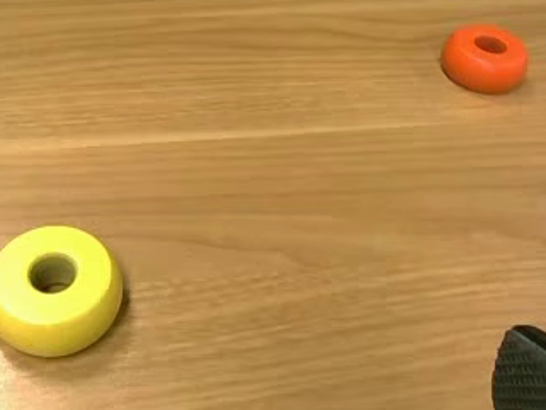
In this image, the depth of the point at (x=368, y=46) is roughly 385 millimetres.
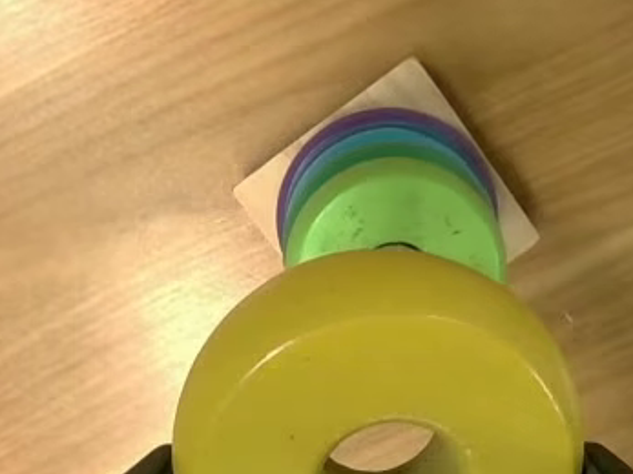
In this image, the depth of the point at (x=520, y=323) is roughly 73 millimetres.
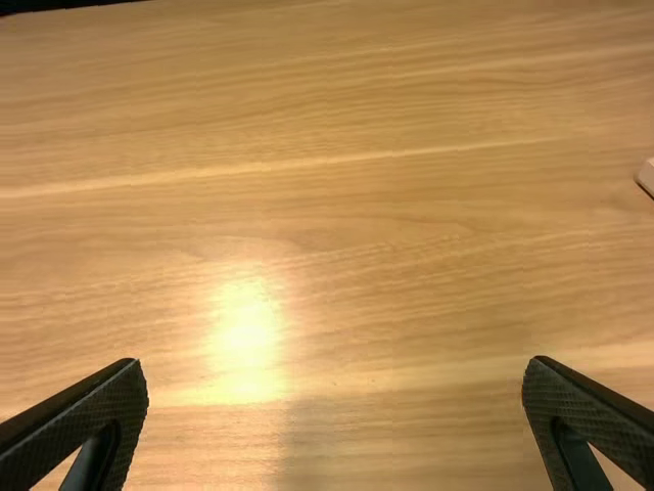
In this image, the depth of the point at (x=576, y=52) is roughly 360 millimetres.
